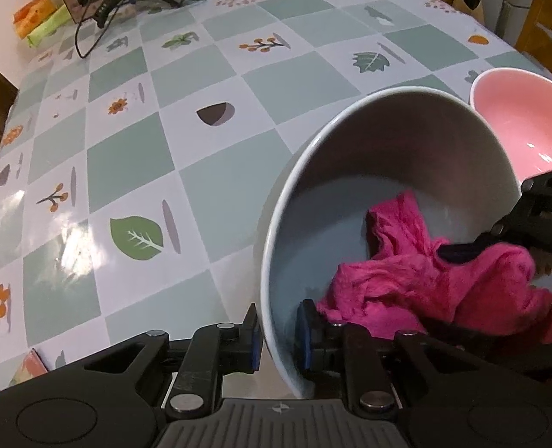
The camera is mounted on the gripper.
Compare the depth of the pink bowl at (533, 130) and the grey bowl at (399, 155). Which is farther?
pink bowl
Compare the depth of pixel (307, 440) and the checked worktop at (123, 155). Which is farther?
checked worktop at (123, 155)
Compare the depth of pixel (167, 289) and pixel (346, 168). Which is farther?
pixel (167, 289)
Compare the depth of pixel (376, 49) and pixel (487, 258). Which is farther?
pixel (376, 49)
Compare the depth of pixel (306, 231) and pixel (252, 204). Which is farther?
pixel (252, 204)
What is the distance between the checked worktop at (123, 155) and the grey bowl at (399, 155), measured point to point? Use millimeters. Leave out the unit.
268
